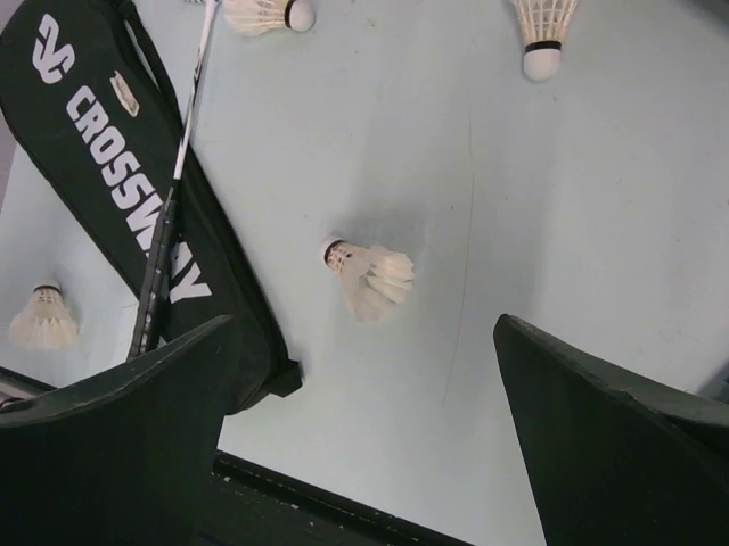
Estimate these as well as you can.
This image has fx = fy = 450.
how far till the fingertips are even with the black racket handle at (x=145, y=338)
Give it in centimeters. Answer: approx. 15.1cm
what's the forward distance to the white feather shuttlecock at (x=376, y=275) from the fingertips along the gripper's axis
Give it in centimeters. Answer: approx. 15.9cm
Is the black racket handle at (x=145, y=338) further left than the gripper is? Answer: yes
